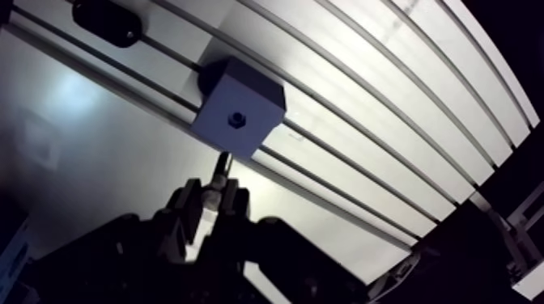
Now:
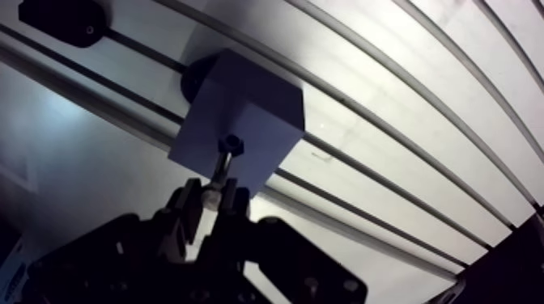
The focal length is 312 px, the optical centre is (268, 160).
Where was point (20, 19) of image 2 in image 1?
[74, 20]
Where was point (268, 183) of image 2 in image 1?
[253, 156]
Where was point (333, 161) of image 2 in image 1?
[305, 140]
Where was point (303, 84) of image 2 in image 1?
[284, 83]
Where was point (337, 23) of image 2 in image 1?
[310, 40]
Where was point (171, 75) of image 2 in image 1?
[190, 73]
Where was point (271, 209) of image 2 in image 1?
[255, 179]
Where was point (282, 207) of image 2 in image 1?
[266, 177]
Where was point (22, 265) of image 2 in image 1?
[25, 245]
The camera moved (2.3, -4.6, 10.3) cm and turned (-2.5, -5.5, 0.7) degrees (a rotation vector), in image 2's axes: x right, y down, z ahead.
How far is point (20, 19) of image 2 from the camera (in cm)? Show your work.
Same point in image 1: (74, 20)
Lens distortion: too large to triangulate
Estimated depth ~ 19.9 cm
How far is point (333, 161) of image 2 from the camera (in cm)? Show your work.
Same point in image 1: (305, 140)
Lens distortion: small
With the camera's turn undone = (305, 140) rotated by (2.5, 5.5, -0.7) degrees = (336, 125)
Parallax in y = 125 - 161 = -36 px
Pixels from centre = 125 - 160 = -35 px
Depth = (focal length * move down - pixels from centre * move ahead) / parallax = (312 * (-4.6) - (-35) * 10.3) / (-36) = (-1435.2 - (-360.5)) / (-36) = -1074.7 / (-36) = 29.9 cm
